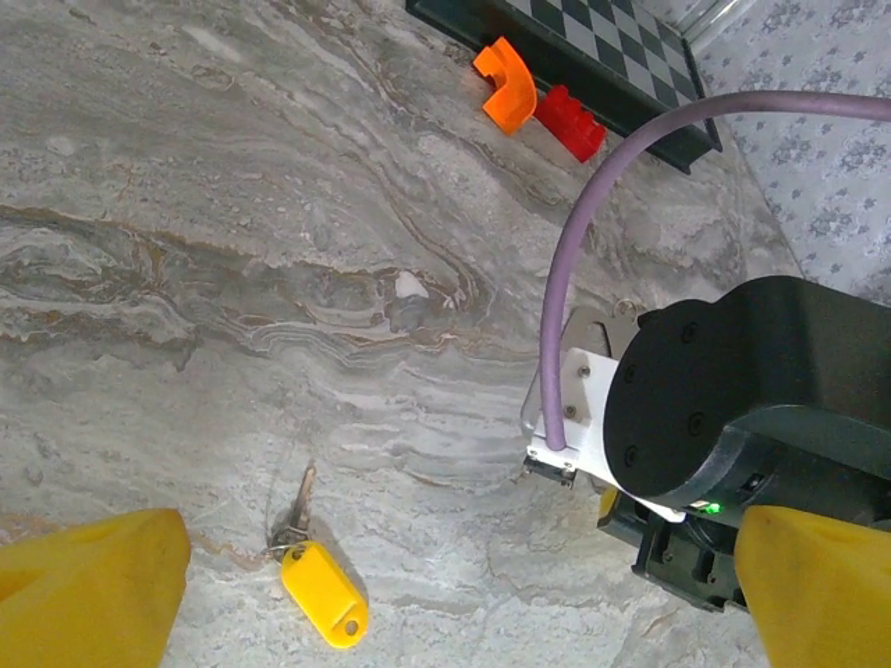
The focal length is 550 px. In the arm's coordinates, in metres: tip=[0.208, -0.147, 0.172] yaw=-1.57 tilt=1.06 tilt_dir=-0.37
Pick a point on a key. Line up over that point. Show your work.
Key: pixel (297, 505)
Where the gripper would land: (237, 590)
Offset right in the image ~ 0.019 m
Offset up in the image ~ 0.035 m
Image right, in the arm's axes = (cos(yaw), sin(yaw)) = (cos(-1.57), sin(-1.57)) = (0.001, -1.000)
Image up, in the arm's axes = (-sin(yaw), cos(yaw)) = (1.000, 0.001)
Move = offset right * image right + offset up * image up = 0.019 * (0.001, -1.000) + 0.035 * (1.000, 0.001) = (0.035, -0.019) m
New position = tip + move = (0.208, -0.147) + (0.035, -0.019) = (0.243, -0.166) m
Length of the move = sqrt(0.035**2 + (-0.019)**2) = 0.040 m
Lined up to begin with (within 0.02 m)? 0.040 >= 0.02, so no
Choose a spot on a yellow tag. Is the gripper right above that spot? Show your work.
Yellow tag: pixel (326, 594)
Where the gripper would land: (237, 590)
Offset right in the image ~ 0.036 m
Offset up in the image ~ 0.000 m
Image right, in the arm's axes = (cos(yaw), sin(yaw)) = (cos(-1.57), sin(-1.57)) = (0.001, -1.000)
Image up, in the arm's axes = (-sin(yaw), cos(yaw)) = (1.000, 0.001)
Move = offset right * image right + offset up * image up = 0.036 * (0.001, -1.000) + 0.000 * (1.000, 0.001) = (0.000, -0.036) m
New position = tip + move = (0.208, -0.147) + (0.000, -0.036) = (0.208, -0.183) m
Length of the move = sqrt(0.000**2 + (-0.036)**2) = 0.036 m
Lined up (within 0.02 m)? 0.036 >= 0.02, so no
